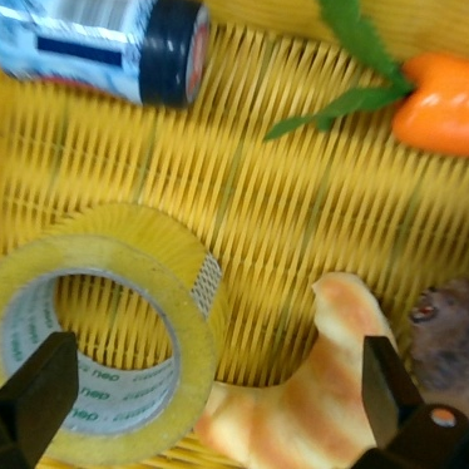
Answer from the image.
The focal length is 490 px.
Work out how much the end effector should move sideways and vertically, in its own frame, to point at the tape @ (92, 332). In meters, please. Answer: You'd move 0.077 m left and 0.039 m down.
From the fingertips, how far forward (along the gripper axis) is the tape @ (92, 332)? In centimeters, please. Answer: I'd say 9.4 cm.
